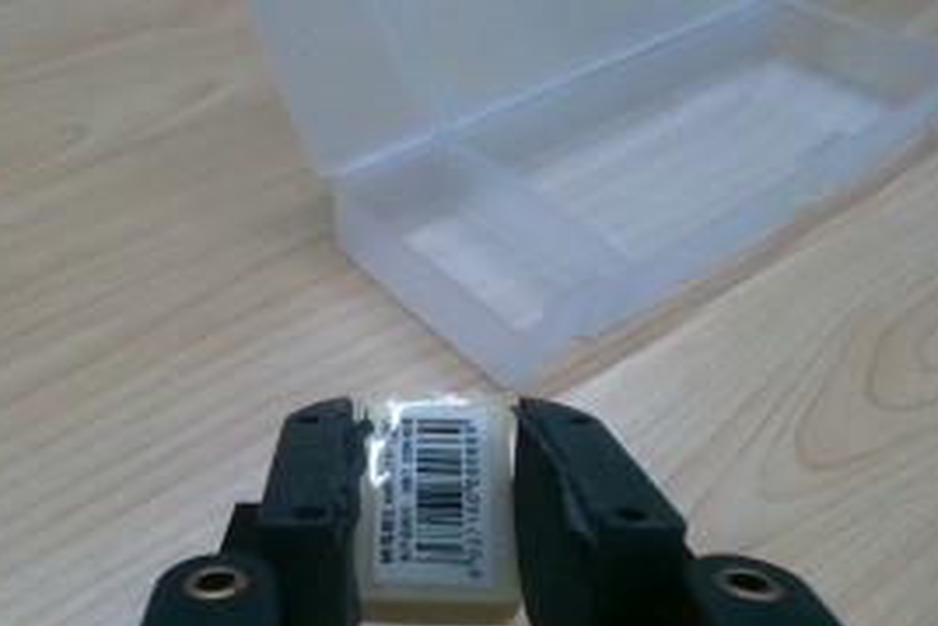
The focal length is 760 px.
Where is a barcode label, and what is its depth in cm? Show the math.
Location: (428, 470)
Edges: (376, 496), (488, 493)
Apparent size = sqrt((488 - 376)**2 + (496 - 493)**2) = 112 px
True size ~ 1.5 cm
Distance = focal length * true size / apparent size = 760 * 1.5 / 112 = 10.2 cm
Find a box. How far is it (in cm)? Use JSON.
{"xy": [565, 145], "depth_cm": 25.0}
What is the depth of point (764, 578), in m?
0.07
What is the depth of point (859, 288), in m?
0.21
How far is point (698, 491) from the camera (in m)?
0.17
